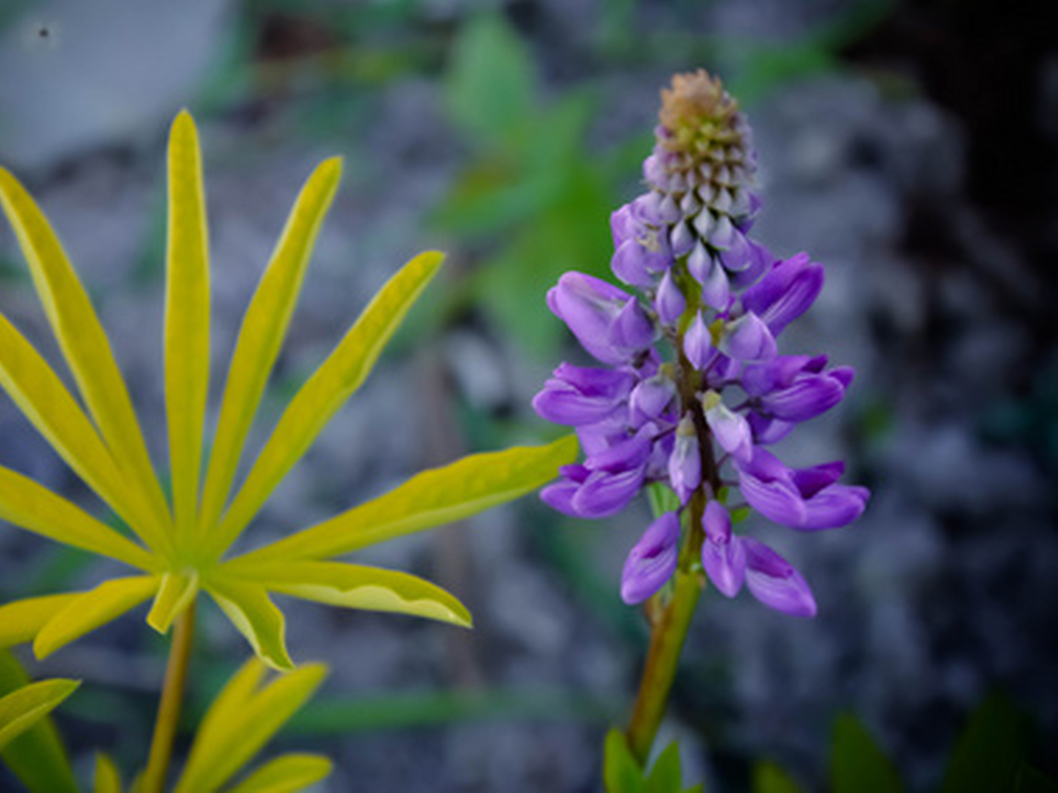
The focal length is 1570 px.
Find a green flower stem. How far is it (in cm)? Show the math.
Pixel: (665, 646)
Endpoints: (637, 760), (704, 495)
Apparent size = sqrt((704 - 637)^2 + (760 - 495)^2) = 273 px
Actual size ≈ 4.4 cm
Depth = focal length * actual size / apparent size = 1570 * 4.4 / 273 = 25.3 cm
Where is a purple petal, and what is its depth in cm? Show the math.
Pixel: (721, 551)
Endpoints: (713, 501), (732, 596)
Apparent size = sqrt((732 - 713)^2 + (596 - 501)^2) = 97 px
Actual size ≈ 1.5 cm
Depth = focal length * actual size / apparent size = 1570 * 1.5 / 97 = 24.3 cm
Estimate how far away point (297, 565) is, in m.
0.265
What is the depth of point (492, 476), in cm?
25.2
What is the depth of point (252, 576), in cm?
26.3
